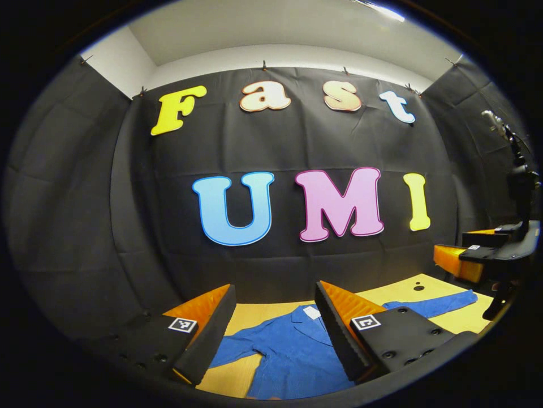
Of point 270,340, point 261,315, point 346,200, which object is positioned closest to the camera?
point 270,340

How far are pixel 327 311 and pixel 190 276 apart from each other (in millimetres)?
745

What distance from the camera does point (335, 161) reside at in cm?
67.4

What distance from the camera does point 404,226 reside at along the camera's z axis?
0.643 meters

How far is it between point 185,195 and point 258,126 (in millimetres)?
442

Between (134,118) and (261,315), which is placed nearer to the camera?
(261,315)

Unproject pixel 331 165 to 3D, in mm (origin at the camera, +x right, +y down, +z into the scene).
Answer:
(238, -175, 673)

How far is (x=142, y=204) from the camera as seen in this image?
2.206 feet

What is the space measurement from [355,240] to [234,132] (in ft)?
2.307

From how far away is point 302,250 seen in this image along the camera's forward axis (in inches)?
25.94

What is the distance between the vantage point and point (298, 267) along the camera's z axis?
657 mm

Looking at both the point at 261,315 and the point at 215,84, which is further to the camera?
the point at 215,84

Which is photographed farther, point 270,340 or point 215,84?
point 215,84

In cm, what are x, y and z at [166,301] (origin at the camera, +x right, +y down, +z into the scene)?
(-51.2, 53.3, 64.5)

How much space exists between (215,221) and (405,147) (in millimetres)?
946

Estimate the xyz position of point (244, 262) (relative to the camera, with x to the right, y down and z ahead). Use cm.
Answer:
(-10.6, 25.6, 65.9)

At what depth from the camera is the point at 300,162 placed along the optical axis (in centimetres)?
67.9

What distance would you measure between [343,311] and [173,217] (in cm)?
73.9

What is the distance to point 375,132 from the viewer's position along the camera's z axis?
678mm

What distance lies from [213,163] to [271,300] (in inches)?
26.70

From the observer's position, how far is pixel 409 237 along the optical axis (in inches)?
25.18

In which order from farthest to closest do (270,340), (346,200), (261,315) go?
1. (346,200)
2. (261,315)
3. (270,340)

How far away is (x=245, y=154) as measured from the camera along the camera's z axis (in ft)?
2.243
